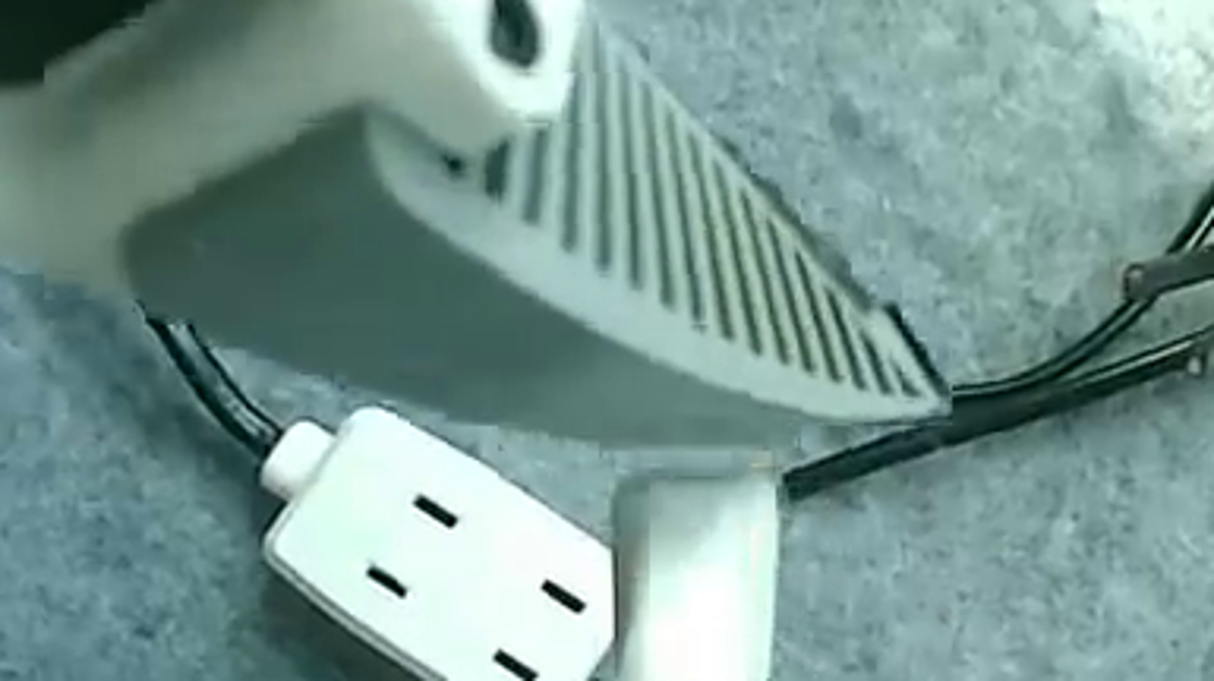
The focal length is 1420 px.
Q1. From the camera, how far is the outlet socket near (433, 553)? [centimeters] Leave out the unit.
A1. 20.1

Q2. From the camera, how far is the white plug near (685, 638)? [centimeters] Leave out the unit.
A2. 12.3

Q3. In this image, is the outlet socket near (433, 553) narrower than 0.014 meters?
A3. No.

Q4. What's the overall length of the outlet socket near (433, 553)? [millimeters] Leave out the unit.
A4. 48

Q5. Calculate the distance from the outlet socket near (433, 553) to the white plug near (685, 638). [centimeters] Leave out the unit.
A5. 8.8

